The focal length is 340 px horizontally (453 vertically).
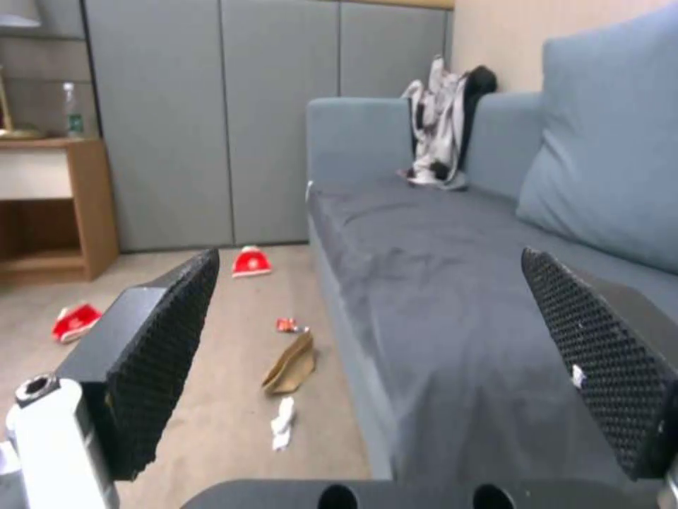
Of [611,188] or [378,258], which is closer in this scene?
[378,258]

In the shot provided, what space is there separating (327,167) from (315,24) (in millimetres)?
523

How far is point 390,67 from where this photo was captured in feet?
5.815

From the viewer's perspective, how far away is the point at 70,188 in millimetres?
1355

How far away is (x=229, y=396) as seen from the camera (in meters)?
0.841

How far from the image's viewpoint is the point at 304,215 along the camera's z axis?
188.7cm

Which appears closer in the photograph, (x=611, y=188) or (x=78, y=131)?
(x=611, y=188)

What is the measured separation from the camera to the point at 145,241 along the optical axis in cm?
176.4

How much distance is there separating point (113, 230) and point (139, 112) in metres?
0.443

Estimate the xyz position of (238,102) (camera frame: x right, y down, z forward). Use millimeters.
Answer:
(-484, -555, 1698)

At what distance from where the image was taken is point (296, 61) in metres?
1.691

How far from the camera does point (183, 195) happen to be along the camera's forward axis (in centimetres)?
175.2

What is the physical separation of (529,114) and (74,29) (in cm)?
186.8

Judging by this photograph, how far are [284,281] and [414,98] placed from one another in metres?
0.923

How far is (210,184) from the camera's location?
176.6 centimetres

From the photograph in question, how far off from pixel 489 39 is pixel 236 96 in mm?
1168

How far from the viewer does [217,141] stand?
172.3 cm

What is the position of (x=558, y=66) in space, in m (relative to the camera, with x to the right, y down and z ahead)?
(0.592, -0.374, 0.910)

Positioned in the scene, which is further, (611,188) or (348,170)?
(348,170)

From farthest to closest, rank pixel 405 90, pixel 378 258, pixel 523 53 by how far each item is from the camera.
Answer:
1. pixel 405 90
2. pixel 523 53
3. pixel 378 258

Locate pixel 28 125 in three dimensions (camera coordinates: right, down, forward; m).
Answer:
(-1.382, -0.430, 1.551)

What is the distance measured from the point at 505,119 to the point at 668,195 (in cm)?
65.1

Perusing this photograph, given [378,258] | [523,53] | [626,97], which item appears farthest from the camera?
[523,53]
